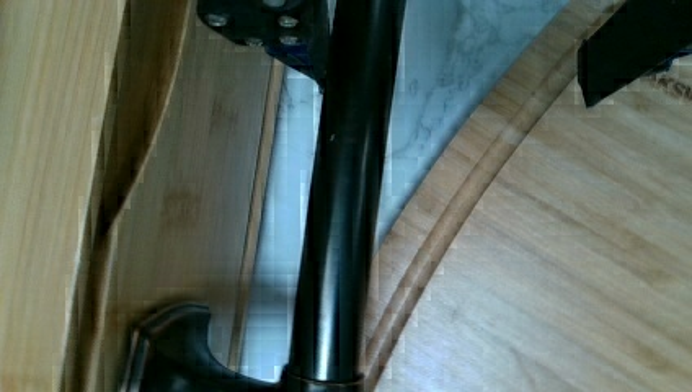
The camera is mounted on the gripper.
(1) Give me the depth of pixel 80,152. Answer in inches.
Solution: around 4in
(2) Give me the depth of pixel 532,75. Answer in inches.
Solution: around 8in
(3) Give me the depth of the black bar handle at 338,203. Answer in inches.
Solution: around 6in
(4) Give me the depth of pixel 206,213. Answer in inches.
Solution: around 7in
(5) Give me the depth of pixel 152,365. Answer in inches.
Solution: around 5in
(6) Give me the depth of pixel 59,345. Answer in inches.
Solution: around 4in
